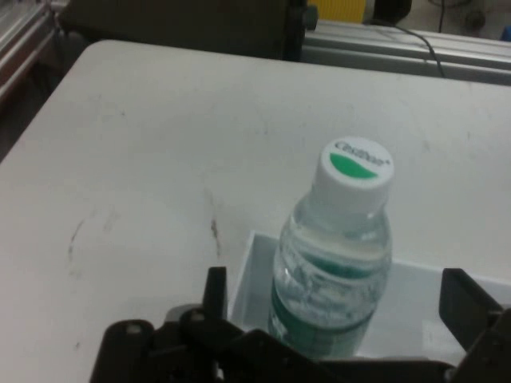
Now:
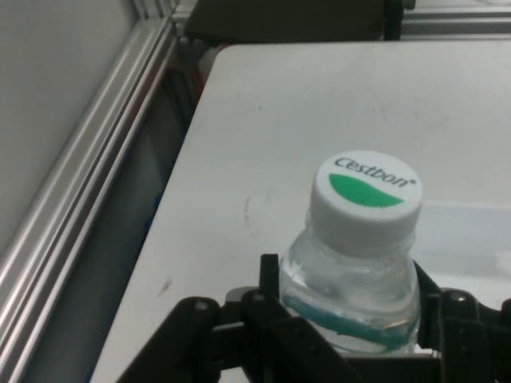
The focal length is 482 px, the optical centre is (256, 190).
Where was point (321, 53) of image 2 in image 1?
[207, 63]
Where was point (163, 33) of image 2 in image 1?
[36, 20]
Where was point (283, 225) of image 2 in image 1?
[118, 262]
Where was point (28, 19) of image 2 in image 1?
out of view
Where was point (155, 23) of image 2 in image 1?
[28, 8]
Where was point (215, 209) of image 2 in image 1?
[33, 234]
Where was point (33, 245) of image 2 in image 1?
out of view
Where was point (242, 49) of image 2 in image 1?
[117, 45]
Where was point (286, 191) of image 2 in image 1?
[132, 218]
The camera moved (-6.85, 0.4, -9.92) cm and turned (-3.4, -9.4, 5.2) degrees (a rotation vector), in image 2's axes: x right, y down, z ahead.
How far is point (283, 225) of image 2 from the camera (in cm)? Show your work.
In image 1: (118, 262)
Lens distortion: small
With the camera's turn undone = (118, 262) rotated by (3.4, 9.4, -5.2) degrees = (207, 239)
Parallax in x = 207 − 283 = -76 px
Pixels from centre = 207 − 256 = -49 px
Depth = (focal length × move right − pixels from centre × move ahead) / parallax = (482 × (-6.85) − (-49) × (-9.92)) / (-76) = (-3301.7 − 486.08) / (-76) = -3787.78 / (-76) = 49.8 cm
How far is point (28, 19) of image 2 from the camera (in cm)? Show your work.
In image 1: out of view, so can't triangulate
Depth by eye ≈ 57.7 cm
